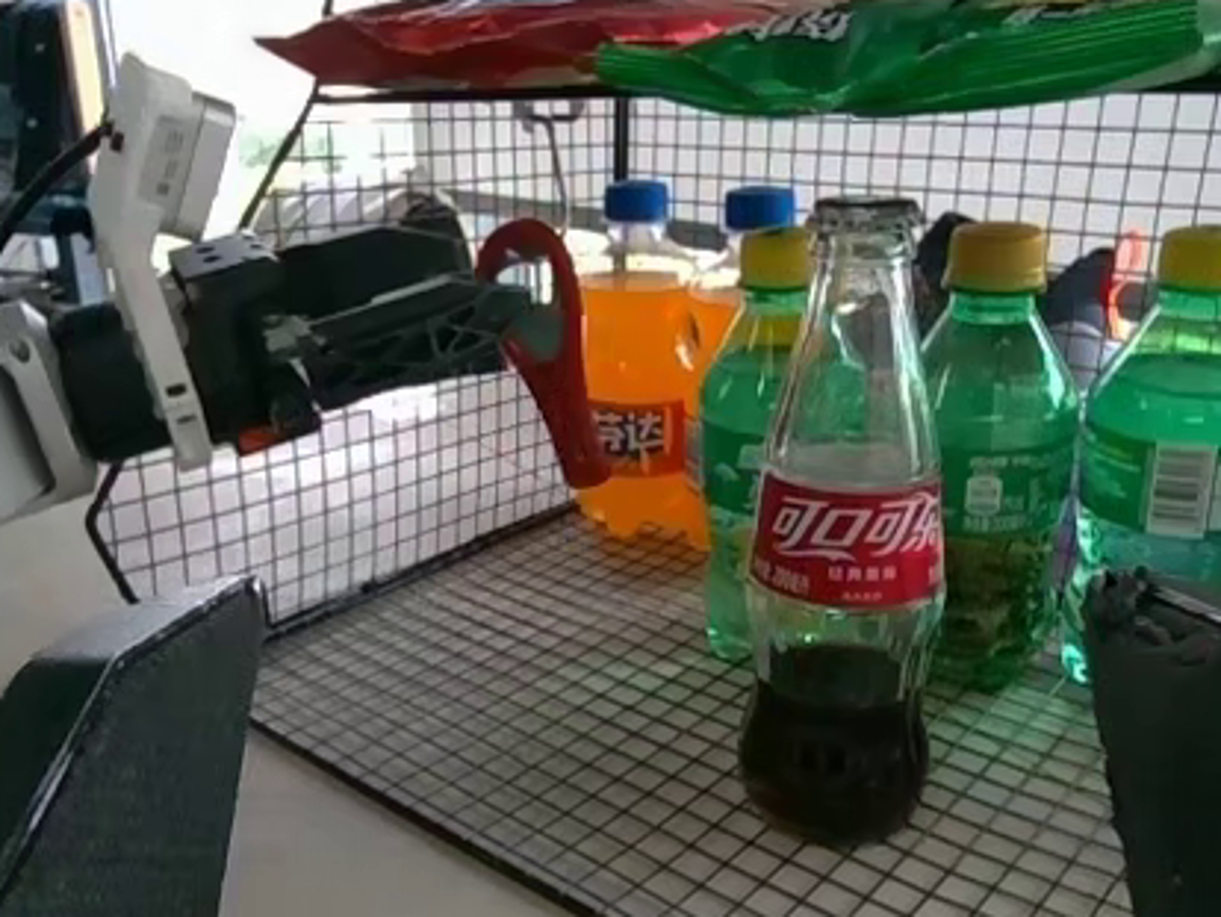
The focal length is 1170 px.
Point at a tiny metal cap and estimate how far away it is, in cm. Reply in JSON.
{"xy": [992, 255], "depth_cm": 36.3}
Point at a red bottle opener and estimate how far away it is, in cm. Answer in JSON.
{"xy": [547, 334], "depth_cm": 37.5}
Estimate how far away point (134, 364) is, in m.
0.332
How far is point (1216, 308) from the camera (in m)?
0.354
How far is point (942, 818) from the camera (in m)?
0.345
